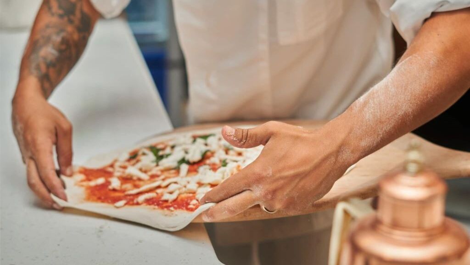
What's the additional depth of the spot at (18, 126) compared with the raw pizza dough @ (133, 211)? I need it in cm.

Around 20.3 cm.

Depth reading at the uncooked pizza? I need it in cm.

Around 117.9 cm.

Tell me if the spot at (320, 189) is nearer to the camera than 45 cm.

No.

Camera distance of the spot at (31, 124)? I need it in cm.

Around 125.4 cm.

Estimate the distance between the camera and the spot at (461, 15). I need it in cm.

Around 102.8 cm.

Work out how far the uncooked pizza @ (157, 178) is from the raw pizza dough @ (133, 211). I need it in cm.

Around 10.4 cm.

